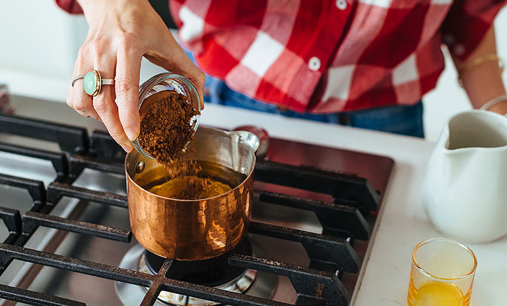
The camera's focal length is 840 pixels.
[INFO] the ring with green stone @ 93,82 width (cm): 2.1
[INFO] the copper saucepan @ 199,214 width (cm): 10.7
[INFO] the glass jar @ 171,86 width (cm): 7.1
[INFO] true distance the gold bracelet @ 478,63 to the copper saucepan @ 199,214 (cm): 49.5
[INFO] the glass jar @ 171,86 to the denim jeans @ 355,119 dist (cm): 37.4
